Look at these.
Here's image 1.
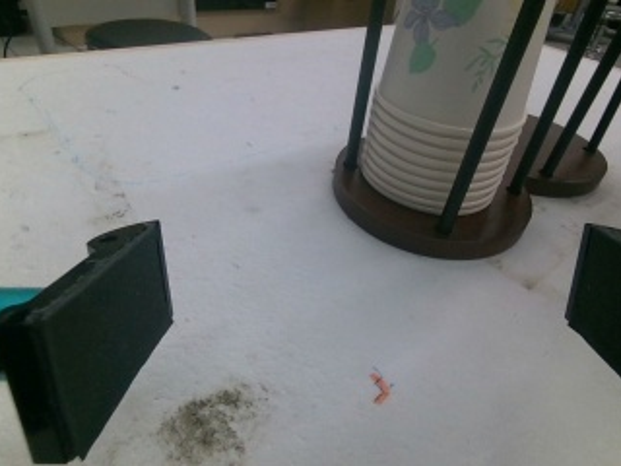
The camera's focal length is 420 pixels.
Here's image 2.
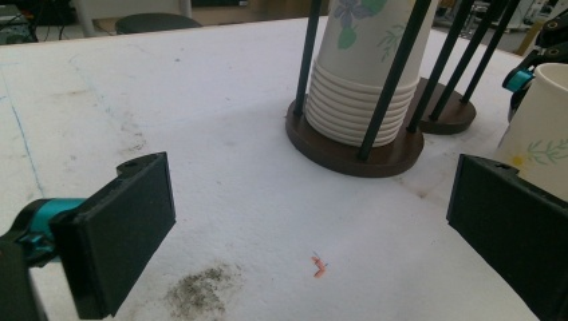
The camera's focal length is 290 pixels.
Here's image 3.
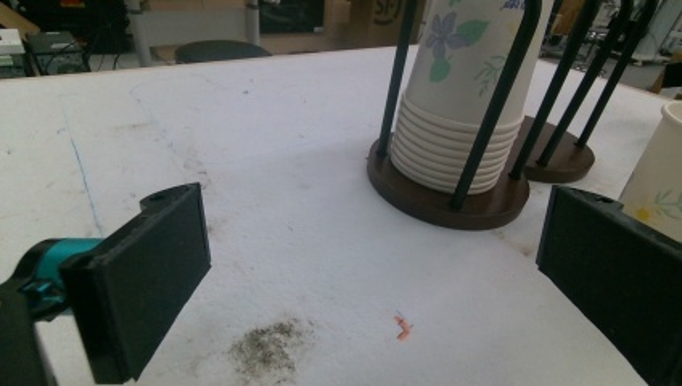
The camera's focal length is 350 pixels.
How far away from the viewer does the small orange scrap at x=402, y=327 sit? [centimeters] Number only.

14.5

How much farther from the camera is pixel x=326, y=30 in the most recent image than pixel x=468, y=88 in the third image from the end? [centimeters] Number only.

256.4

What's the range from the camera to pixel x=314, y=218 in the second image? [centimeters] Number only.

16.2

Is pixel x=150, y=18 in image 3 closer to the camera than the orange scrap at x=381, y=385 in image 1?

no

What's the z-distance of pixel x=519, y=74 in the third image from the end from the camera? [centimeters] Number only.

16.4

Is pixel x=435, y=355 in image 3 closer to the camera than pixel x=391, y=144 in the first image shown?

yes

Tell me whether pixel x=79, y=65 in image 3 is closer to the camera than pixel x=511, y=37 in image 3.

no

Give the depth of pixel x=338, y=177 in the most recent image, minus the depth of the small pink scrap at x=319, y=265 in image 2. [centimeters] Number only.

9.2

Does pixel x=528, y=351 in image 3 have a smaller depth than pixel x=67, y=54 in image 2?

yes

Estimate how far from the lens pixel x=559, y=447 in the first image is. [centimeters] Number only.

12.8

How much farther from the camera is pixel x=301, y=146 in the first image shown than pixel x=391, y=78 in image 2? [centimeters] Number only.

11.1

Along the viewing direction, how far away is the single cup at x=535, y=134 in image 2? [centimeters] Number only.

15.3

